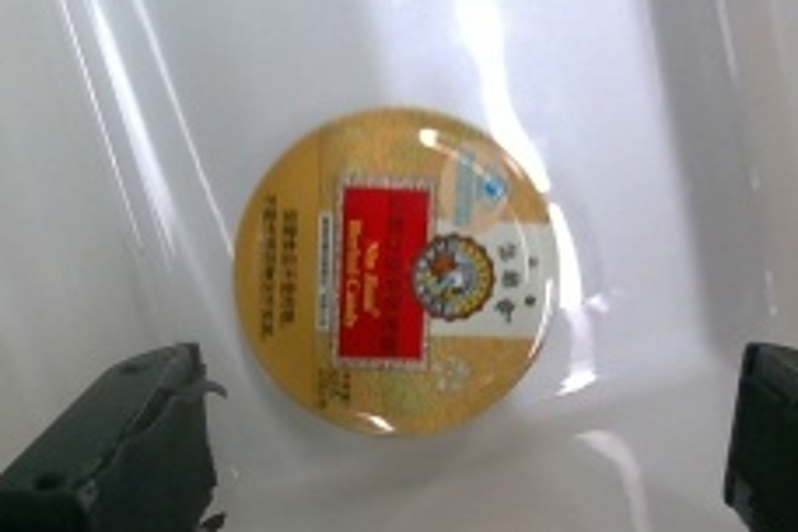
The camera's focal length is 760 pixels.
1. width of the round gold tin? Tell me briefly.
0.066 m wide.
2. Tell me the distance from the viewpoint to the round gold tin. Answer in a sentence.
The round gold tin sits about 0.156 m away.
